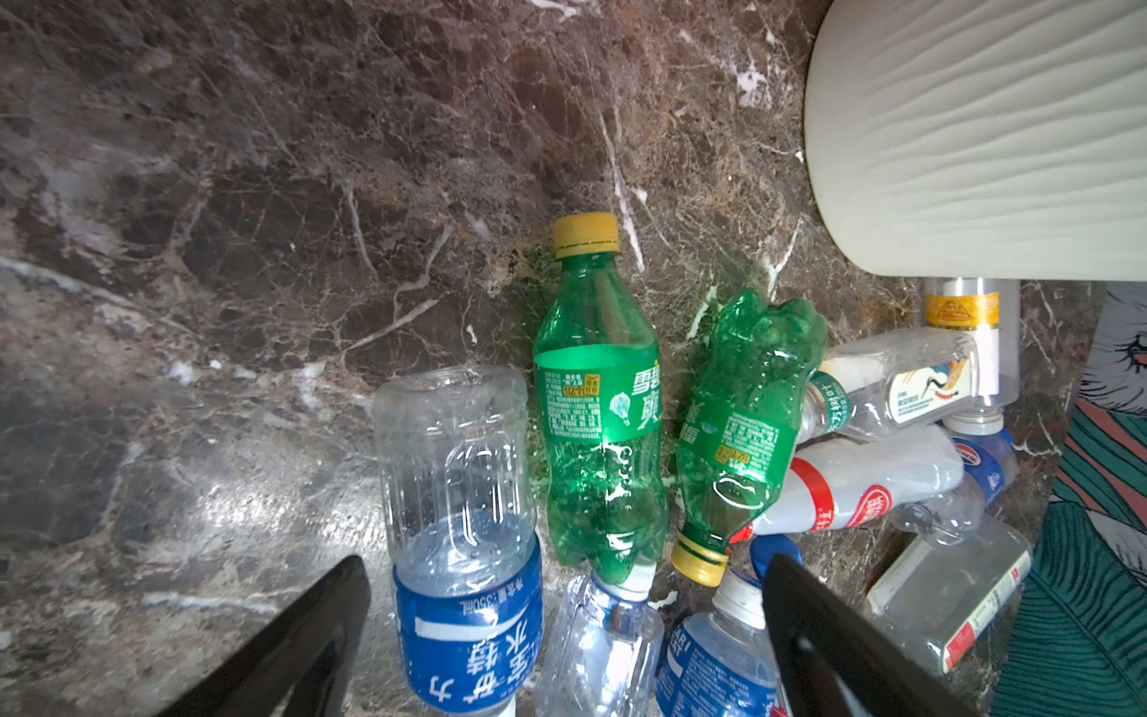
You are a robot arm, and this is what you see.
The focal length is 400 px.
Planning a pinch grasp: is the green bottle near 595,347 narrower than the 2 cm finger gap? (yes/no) No
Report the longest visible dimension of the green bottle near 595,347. Approximately 15.9 cm
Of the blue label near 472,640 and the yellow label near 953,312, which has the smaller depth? The blue label
